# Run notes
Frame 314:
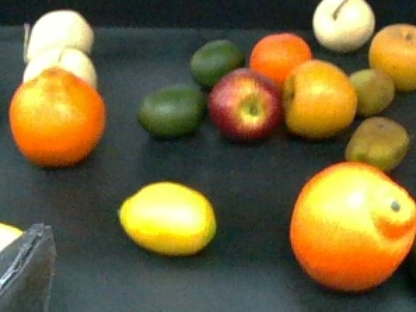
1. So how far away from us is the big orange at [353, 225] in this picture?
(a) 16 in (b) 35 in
(a) 16 in
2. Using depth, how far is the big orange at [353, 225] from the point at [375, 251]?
1 in.
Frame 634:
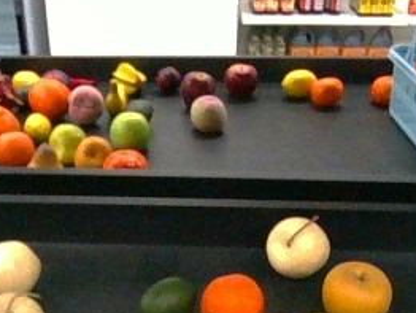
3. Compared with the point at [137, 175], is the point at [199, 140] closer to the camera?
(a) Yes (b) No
(b) No
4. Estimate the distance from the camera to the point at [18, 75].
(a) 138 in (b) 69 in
(b) 69 in
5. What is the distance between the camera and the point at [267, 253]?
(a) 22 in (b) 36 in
(b) 36 in
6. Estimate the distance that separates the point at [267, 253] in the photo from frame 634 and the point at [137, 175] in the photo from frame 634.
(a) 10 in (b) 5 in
(a) 10 in
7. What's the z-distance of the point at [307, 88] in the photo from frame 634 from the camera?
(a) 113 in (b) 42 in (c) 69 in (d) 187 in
(c) 69 in
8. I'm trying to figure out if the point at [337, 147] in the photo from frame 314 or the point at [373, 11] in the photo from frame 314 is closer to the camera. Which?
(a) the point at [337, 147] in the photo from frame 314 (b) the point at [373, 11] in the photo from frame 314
(a) the point at [337, 147] in the photo from frame 314
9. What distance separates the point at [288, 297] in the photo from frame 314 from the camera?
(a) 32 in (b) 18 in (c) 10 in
(b) 18 in
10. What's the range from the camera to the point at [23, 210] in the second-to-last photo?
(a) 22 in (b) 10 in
(a) 22 in
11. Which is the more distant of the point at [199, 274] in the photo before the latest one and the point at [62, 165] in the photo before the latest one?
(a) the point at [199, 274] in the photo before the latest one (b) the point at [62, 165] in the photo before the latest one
(b) the point at [62, 165] in the photo before the latest one
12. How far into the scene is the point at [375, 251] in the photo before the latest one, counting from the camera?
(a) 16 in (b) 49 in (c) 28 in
(a) 16 in
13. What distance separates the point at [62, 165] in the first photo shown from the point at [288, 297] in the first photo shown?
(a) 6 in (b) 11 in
(b) 11 in
